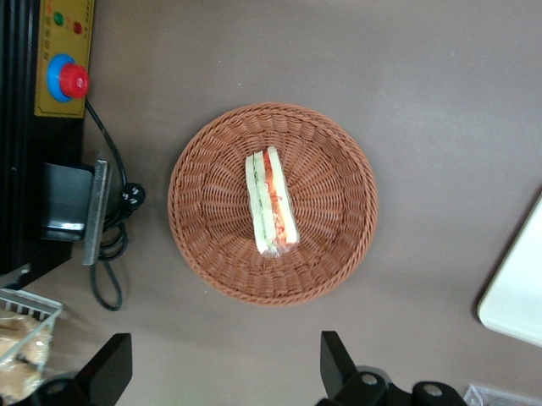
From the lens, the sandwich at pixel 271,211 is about forty-one centimetres away.
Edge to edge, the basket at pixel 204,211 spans twenty-nine centimetres.
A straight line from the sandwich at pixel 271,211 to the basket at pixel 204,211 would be fourteen centimetres long.
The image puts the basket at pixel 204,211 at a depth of fifty centimetres.
